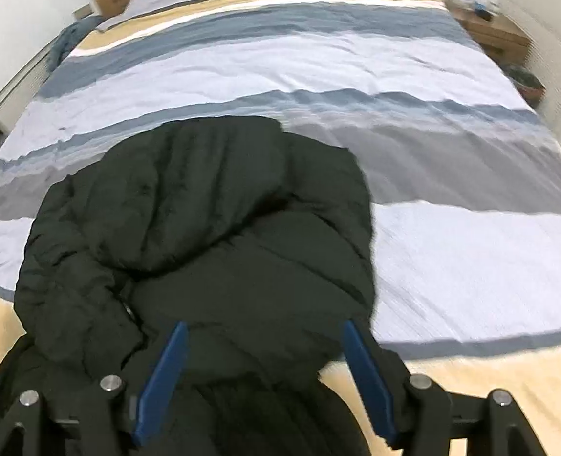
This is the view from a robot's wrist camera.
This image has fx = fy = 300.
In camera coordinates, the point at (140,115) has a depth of 0.60 m.
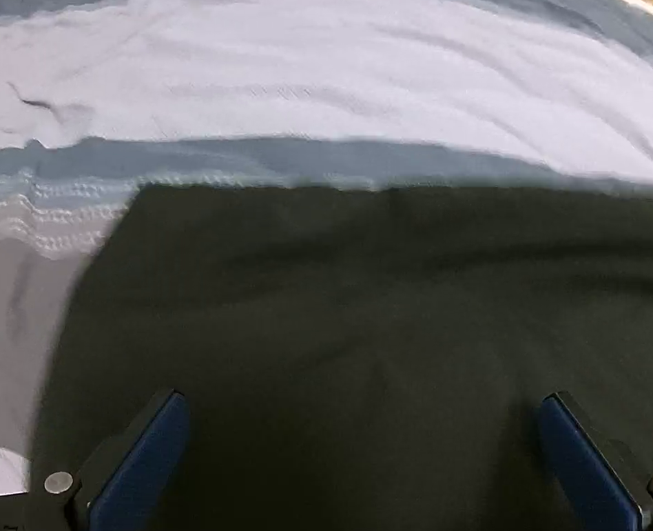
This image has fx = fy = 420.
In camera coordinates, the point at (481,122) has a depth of 0.36 m.
